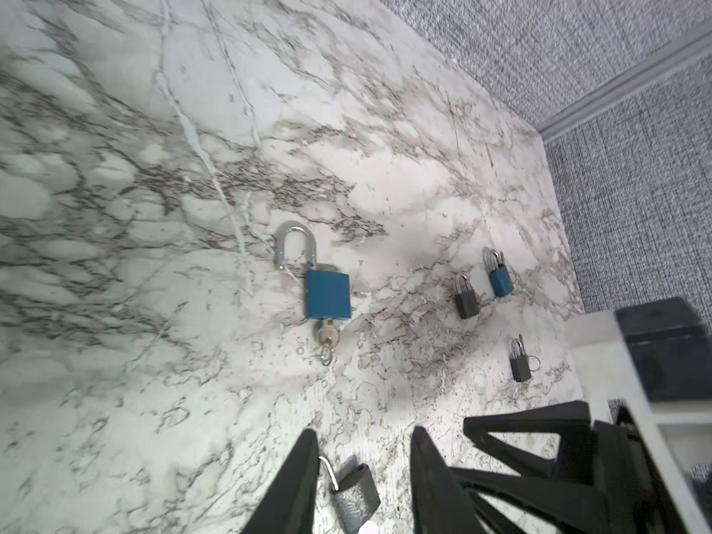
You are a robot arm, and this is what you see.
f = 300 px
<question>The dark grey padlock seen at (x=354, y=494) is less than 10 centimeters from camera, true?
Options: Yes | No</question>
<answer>No</answer>
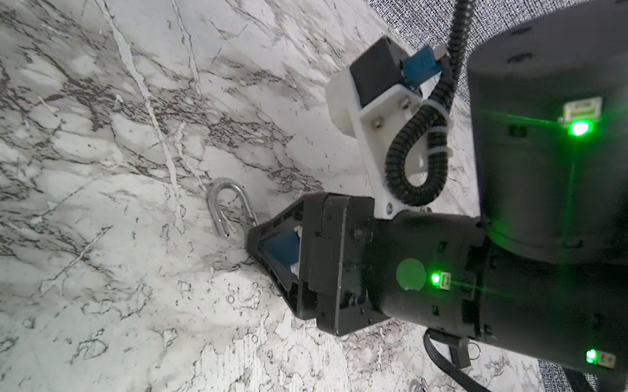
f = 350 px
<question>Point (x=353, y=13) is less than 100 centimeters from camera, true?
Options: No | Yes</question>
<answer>Yes</answer>
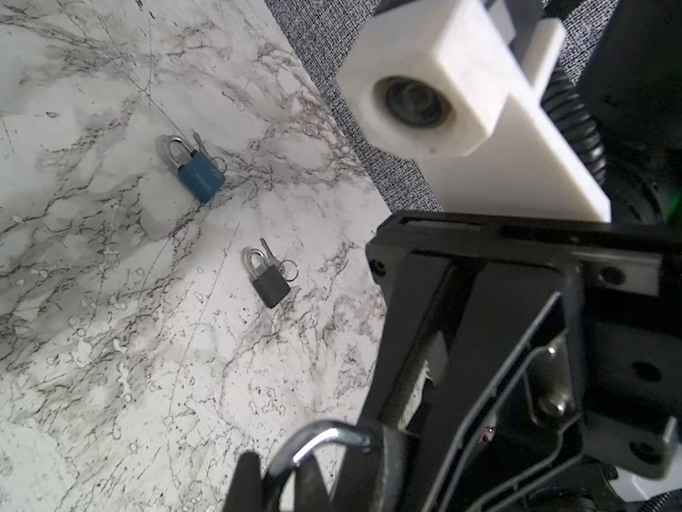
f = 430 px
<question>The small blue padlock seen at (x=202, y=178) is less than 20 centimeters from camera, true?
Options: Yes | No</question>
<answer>No</answer>
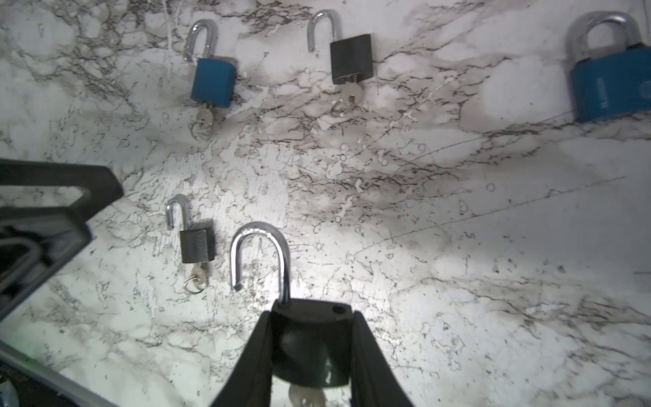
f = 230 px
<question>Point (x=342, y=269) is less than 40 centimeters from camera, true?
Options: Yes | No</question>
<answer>Yes</answer>
